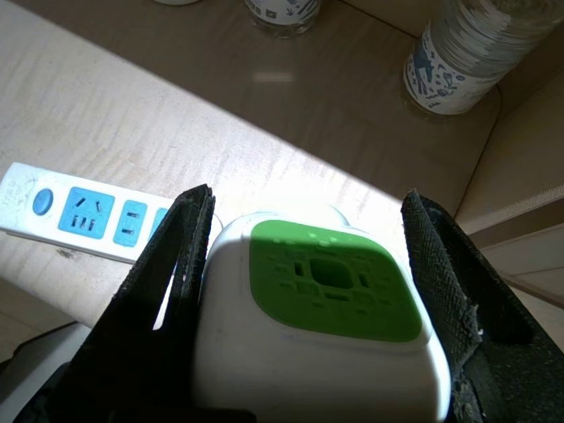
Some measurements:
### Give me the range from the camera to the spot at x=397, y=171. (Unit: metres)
0.37 m

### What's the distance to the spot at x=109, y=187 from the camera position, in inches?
13 in

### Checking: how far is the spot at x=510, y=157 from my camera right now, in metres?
0.32 m

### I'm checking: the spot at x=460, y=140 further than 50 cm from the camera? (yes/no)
no

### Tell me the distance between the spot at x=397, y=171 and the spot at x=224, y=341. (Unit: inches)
13 in

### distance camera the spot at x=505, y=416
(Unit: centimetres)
6 cm

